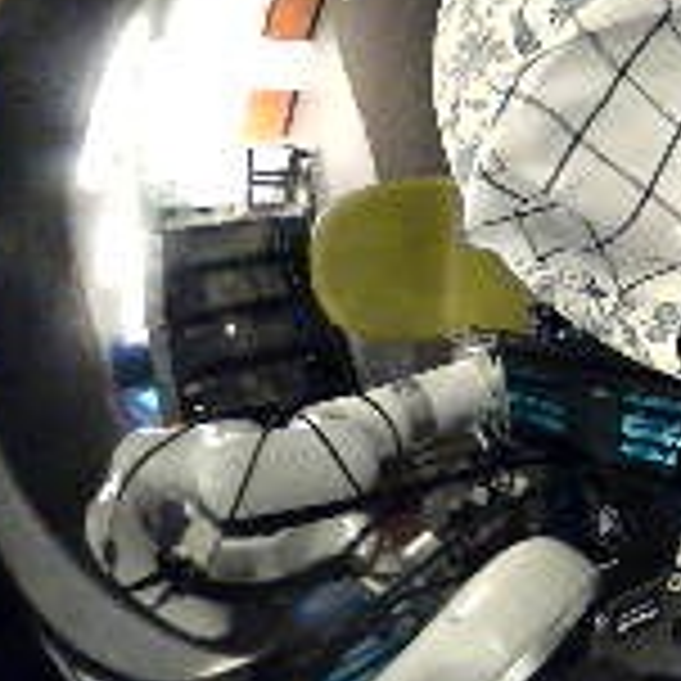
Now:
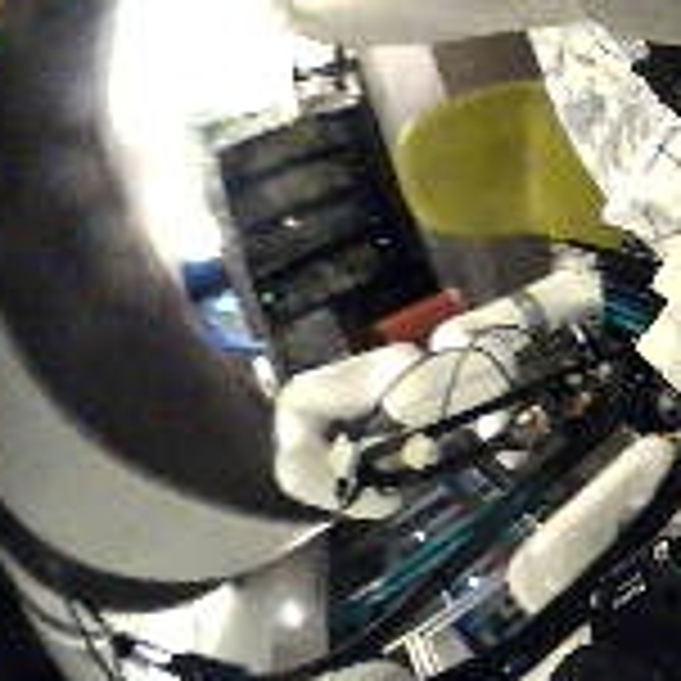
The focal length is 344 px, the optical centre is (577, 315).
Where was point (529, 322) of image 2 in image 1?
[411, 416]
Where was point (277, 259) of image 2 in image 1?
[202, 357]
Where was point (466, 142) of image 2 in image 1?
[382, 234]
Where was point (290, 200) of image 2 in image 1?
[226, 299]
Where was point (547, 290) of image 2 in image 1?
[440, 381]
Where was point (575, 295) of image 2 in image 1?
[473, 387]
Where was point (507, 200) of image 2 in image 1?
[423, 302]
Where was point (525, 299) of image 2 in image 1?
[409, 389]
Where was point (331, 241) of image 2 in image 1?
[259, 348]
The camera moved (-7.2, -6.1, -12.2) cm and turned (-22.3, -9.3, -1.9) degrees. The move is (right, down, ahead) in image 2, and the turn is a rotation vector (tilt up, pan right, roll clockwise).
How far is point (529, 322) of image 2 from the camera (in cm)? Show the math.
In image 1: (411, 416)
Lens distortion: too large to triangulate
Depth: about 62.2 cm
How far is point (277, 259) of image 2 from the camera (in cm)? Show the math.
In image 1: (202, 357)
Lens distortion: too large to triangulate
Depth: about 268.6 cm
